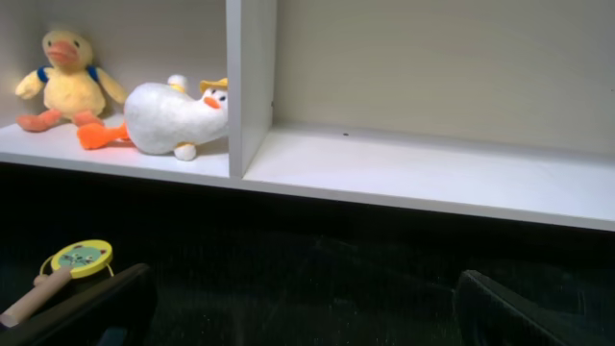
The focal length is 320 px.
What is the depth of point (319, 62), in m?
0.448
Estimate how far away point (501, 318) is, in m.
0.075
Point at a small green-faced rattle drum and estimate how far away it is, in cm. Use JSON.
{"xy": [84, 258], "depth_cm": 29.7}
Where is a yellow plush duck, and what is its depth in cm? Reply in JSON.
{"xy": [71, 80], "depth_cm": 38.0}
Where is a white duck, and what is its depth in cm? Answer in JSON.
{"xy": [174, 121], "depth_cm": 30.8}
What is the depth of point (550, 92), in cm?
44.8
